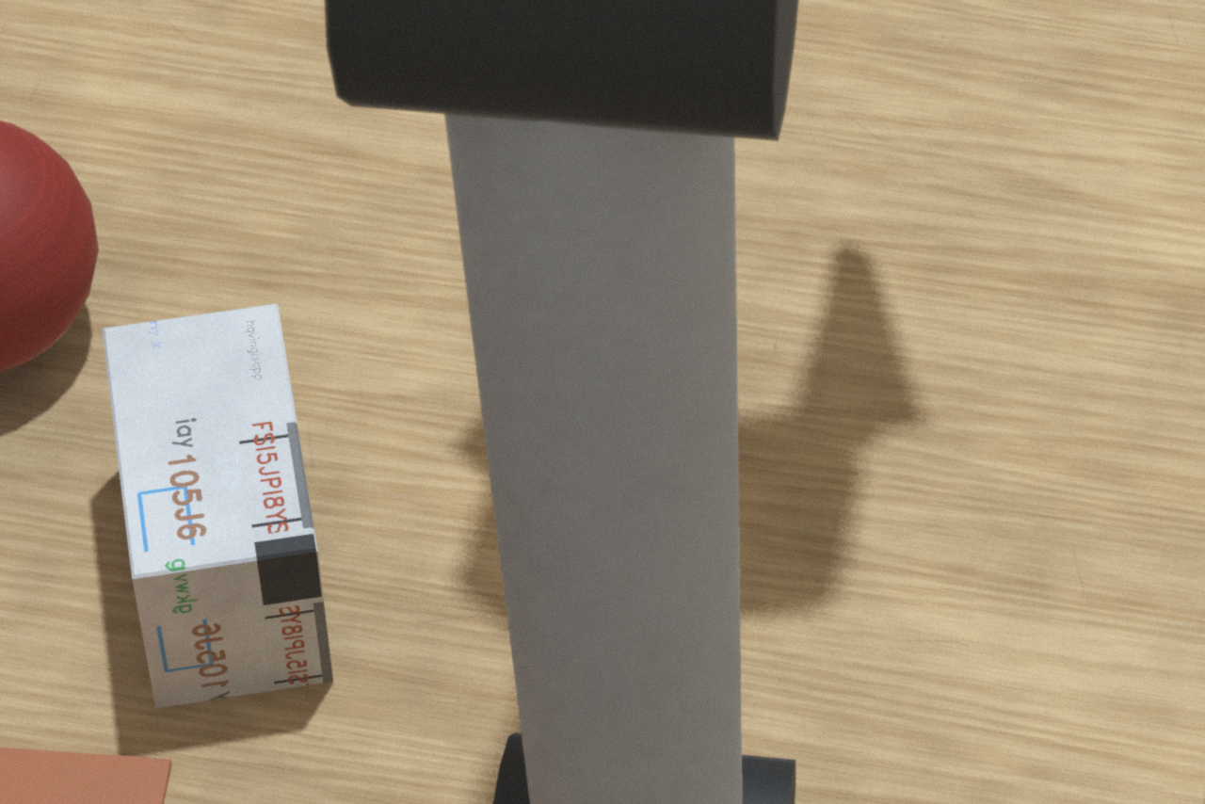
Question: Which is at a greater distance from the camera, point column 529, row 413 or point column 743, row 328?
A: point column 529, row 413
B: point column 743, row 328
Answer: B

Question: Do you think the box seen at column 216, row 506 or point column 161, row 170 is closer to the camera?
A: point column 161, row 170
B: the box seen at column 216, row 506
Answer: B

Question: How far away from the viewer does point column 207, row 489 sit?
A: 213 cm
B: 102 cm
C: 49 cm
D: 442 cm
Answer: B

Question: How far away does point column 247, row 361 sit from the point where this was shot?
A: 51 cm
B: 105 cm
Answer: B

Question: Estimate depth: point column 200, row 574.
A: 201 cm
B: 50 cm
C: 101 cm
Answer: C

